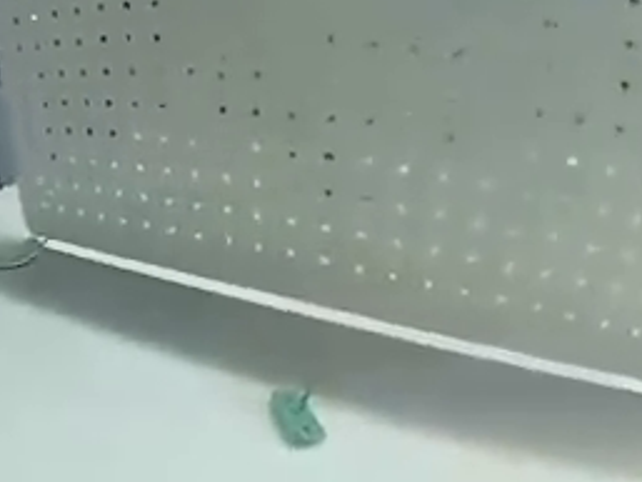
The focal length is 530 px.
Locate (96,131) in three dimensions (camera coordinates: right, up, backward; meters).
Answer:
(-0.182, 0.093, -0.400)

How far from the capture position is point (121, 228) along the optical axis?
1.435ft

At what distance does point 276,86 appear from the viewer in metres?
0.336

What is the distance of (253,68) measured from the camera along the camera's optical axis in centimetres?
33.5

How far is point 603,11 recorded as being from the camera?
248mm

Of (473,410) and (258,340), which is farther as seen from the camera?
(258,340)

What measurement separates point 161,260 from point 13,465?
0.736ft

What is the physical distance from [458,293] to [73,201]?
0.340 meters

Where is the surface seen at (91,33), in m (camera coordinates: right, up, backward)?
(-0.173, 0.165, -0.361)

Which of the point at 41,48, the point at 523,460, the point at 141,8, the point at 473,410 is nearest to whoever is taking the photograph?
the point at 523,460

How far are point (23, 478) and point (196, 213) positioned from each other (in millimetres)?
234

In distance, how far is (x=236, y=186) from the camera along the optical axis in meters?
0.379

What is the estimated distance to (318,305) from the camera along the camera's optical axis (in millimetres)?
401

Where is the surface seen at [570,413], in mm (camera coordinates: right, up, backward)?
(173, -111, -316)

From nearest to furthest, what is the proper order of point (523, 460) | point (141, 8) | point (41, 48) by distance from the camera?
point (523, 460) < point (141, 8) < point (41, 48)

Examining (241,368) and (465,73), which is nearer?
(465,73)

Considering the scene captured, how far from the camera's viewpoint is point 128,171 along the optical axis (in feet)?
1.335

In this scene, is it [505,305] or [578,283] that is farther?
[505,305]

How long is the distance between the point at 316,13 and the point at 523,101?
0.442ft

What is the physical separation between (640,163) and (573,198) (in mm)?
50

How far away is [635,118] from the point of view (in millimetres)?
266

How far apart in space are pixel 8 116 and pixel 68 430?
316mm

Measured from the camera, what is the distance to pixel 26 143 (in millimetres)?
436
